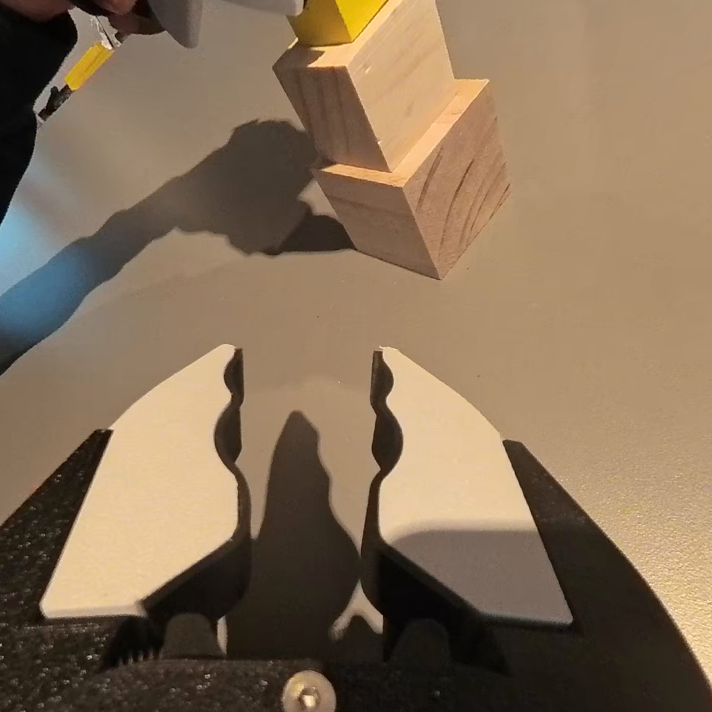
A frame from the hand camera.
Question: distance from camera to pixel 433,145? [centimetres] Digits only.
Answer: 17

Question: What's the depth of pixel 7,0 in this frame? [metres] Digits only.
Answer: 0.20

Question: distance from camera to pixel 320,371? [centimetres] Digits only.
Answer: 20

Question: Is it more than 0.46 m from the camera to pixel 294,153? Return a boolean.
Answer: false

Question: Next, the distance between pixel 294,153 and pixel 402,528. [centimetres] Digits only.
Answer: 28

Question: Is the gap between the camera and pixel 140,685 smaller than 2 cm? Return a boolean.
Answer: false

